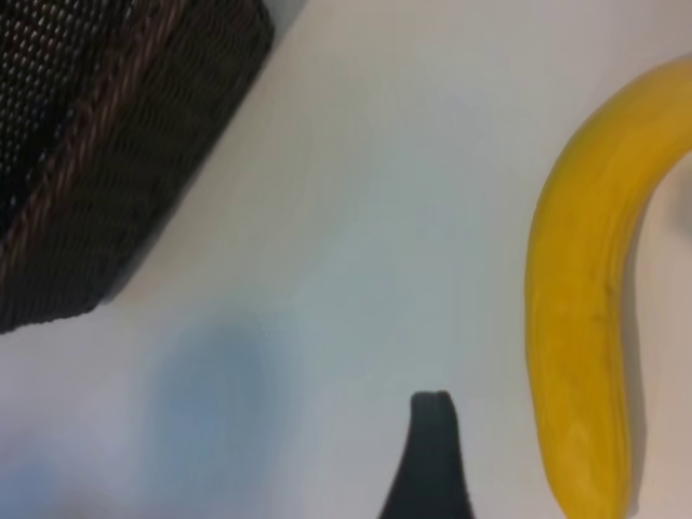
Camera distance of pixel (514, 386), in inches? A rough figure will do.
around 10 inches
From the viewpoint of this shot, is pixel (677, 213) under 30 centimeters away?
yes
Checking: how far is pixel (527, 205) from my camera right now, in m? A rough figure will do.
around 0.26 meters
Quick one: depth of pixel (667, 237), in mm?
around 238 millimeters
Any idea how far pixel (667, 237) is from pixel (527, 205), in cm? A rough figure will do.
around 6 centimeters
